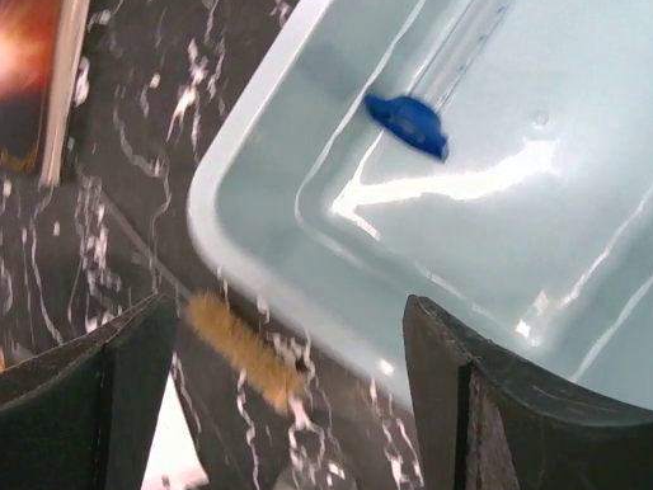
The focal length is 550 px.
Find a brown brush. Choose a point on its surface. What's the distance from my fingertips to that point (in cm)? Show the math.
Where the fingertips would meet: at (285, 307), depth ≈ 14.9 cm
Brown brush: at (221, 330), depth ≈ 34.9 cm
Ahead = object depth - fingertip depth = 34.9 - 14.9 = 20.0 cm
Right of the fingertips ≈ -5.1 cm
Down from the fingertips ≈ 3.9 cm
Distance = √(ahead² + right² + down²) = √(20.0² + (-5.1)² + 3.9²) = 21.0 cm
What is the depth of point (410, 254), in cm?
33.7
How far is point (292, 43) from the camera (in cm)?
20.4
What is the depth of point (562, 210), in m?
0.320
